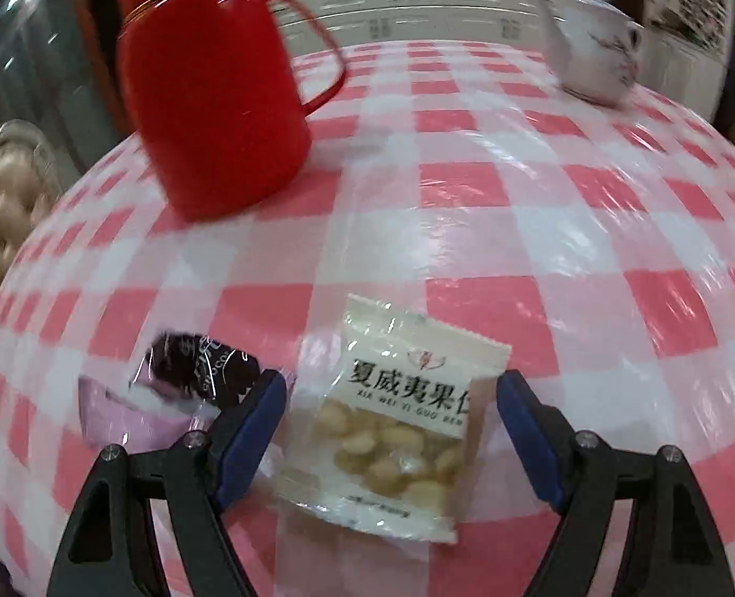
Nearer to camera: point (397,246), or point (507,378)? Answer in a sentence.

Between point (397,246) and point (507,378), the one closer to the camera is point (507,378).

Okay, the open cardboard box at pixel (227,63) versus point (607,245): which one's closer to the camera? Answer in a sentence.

This image doesn't seem to have an open cardboard box in it.

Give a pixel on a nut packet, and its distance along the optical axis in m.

(403,424), 0.099 m

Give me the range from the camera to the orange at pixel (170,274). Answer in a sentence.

I don't see any orange in this image.

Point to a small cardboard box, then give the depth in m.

I don't see any small cardboard box in this image.

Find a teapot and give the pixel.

(598,65)

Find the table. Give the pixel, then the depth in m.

(493,213), 0.178 m

